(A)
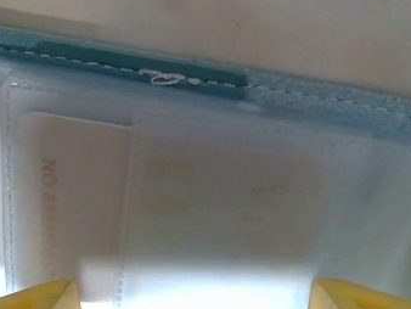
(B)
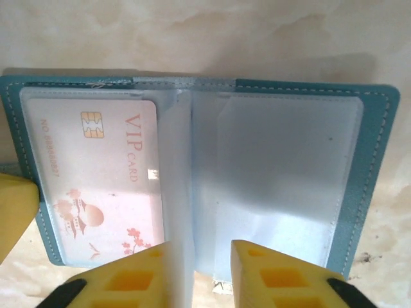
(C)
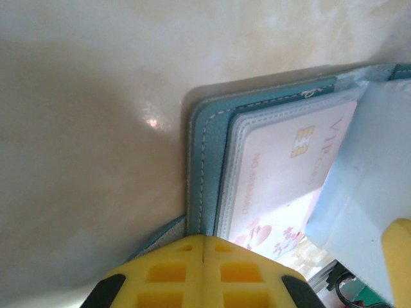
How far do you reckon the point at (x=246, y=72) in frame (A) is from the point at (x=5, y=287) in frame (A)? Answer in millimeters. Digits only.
75
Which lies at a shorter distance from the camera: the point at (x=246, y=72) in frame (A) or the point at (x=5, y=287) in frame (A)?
point at (x=246, y=72) in frame (A)
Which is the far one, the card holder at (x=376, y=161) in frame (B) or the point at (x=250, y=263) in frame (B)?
card holder at (x=376, y=161) in frame (B)
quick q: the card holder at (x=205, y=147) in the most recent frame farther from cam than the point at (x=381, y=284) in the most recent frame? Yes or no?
no
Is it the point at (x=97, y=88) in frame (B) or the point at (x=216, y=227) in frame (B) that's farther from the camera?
point at (x=216, y=227) in frame (B)
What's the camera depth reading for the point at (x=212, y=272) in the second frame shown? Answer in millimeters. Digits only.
143
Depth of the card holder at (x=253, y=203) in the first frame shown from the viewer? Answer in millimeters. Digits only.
92
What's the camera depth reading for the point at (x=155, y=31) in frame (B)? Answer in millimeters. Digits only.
99
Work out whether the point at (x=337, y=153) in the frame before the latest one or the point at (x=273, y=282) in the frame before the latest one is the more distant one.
point at (x=337, y=153) in the frame before the latest one
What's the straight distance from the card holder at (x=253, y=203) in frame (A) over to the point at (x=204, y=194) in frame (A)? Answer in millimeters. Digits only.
9
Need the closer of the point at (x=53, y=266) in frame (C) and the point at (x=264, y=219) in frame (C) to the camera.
point at (x=53, y=266) in frame (C)
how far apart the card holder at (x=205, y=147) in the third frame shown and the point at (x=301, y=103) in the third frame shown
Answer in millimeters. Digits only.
35
